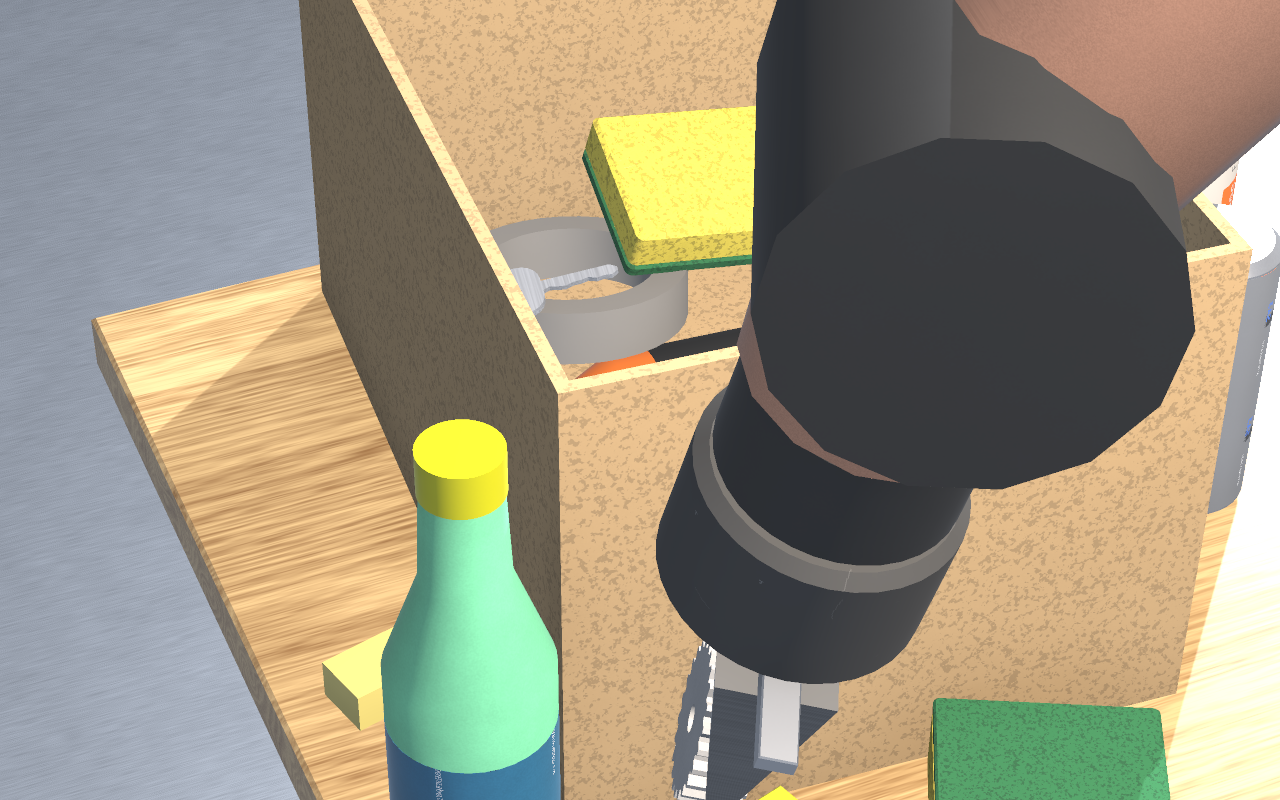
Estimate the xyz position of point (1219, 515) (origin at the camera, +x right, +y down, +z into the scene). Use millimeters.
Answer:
(253, 50, 1223)

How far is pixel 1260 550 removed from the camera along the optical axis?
1205 millimetres

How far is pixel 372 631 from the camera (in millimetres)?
1162

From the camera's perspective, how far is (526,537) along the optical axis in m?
1.023

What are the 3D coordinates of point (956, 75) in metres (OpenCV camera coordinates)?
(0.073, -0.075, 0.648)

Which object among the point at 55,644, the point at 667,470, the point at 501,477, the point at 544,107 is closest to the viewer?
the point at 501,477

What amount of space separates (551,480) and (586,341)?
9.47 inches

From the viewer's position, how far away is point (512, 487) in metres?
1.029

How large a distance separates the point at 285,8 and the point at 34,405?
0.747 metres

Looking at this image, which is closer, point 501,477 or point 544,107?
point 501,477

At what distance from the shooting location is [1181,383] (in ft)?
3.375

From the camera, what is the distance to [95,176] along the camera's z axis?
115.16 inches

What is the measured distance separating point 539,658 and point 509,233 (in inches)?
14.67

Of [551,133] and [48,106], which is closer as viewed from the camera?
[551,133]

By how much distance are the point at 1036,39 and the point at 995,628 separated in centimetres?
45.6

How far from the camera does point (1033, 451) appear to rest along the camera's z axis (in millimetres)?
682

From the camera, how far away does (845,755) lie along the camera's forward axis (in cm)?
109.0

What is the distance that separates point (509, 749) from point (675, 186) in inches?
14.30

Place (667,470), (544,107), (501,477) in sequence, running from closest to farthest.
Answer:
(501,477) → (667,470) → (544,107)

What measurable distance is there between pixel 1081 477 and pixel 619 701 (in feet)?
0.624

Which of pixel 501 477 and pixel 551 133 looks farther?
pixel 551 133

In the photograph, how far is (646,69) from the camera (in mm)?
1328

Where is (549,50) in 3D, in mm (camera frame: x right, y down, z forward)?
(-42, -162, 1304)
